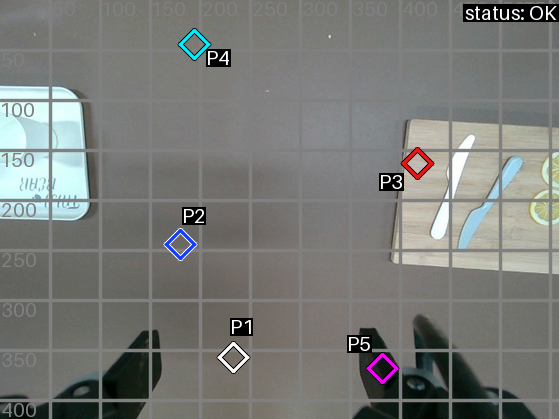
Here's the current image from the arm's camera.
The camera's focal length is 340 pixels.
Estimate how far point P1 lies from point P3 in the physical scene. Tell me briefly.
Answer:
Looks like 47.5 cm.
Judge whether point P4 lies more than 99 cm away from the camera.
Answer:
No
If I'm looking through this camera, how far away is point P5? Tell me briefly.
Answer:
11.5 cm, roughly.
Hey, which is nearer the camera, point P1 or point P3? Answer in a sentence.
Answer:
I'd say point P3.
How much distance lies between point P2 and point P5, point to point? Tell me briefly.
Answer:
Around 52.1 cm.
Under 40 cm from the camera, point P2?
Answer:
No
